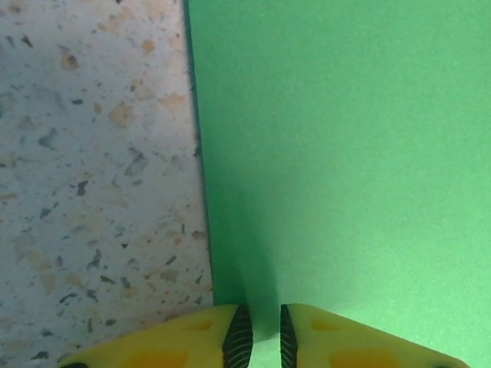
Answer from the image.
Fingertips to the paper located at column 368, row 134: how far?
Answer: 2 in
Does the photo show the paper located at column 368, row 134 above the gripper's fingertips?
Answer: yes
